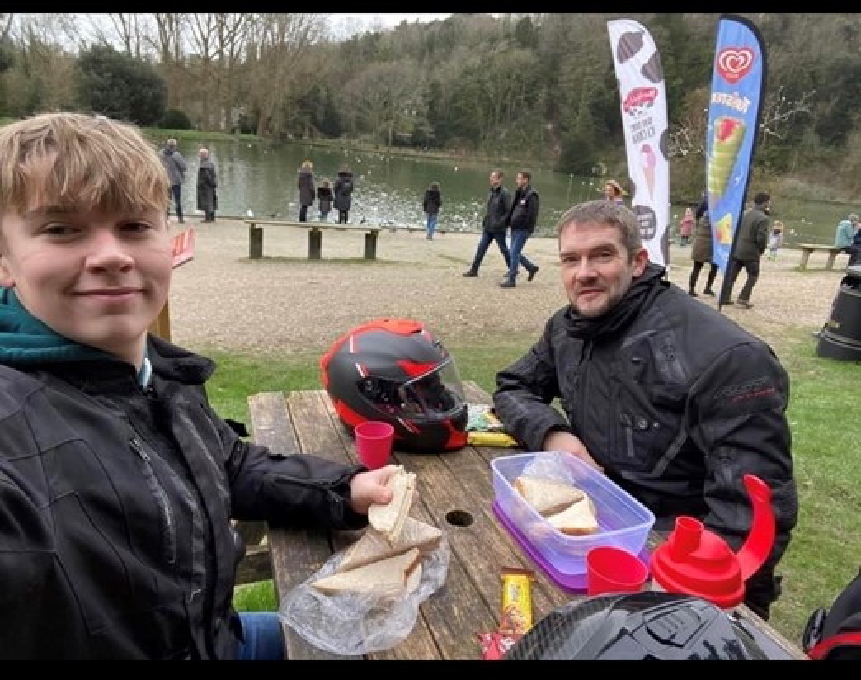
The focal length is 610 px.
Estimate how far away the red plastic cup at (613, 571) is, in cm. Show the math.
Edge pixels: (587, 571), (648, 571)
True size: about 14.1 cm
Size in pixels = 648 - 587 = 61 px
Depth = focal length * true size / size in pixels = 610 * 14.1 / 61 = 141.0 cm
